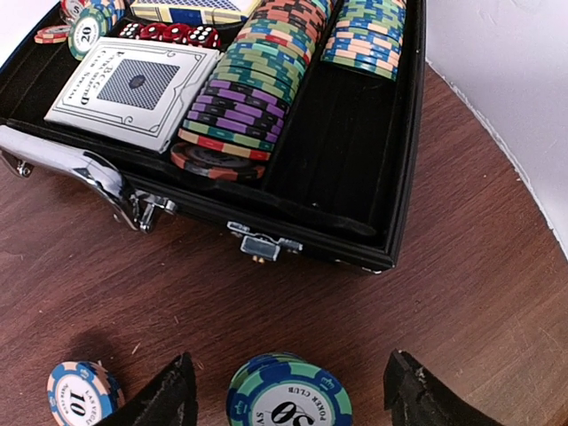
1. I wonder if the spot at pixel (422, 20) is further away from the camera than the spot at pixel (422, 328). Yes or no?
yes
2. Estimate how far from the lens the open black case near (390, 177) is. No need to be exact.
11 centimeters
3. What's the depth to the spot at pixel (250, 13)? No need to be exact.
15 centimeters
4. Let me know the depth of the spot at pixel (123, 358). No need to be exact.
11 centimeters
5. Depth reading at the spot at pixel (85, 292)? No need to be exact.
12 centimeters
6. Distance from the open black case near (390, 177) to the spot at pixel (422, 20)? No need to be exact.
11 centimeters
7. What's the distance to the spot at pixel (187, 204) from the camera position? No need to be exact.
10 centimeters
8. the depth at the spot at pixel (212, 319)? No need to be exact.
12 centimeters
